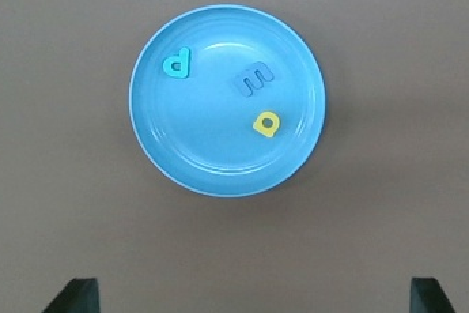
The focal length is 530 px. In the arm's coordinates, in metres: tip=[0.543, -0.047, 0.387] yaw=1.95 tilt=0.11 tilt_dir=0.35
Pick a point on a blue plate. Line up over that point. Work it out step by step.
Blue plate: pixel (226, 101)
Where the gripper would land: (281, 77)
Offset right in the picture: about -0.057 m
Offset up in the picture: about -0.025 m
Picture right, in the arm's axes = (cos(yaw), sin(yaw)) = (cos(1.95), sin(1.95)) = (-0.370, 0.929)
Picture up, in the arm's axes = (-sin(yaw), cos(yaw)) = (-0.929, -0.370)
Move = offset right * picture right + offset up * picture up = -0.057 * (-0.370, 0.929) + (-0.025) * (-0.929, -0.370) = (0.044, -0.044) m
Goal = tip + move = (0.543, -0.047) + (0.044, -0.044) = (0.587, -0.091) m
Distance to move = sqrt(0.044^2 + (-0.044)^2) = 0.062 m
Lined up to begin with (within 0.02 m)? 0.062 >= 0.02, so no
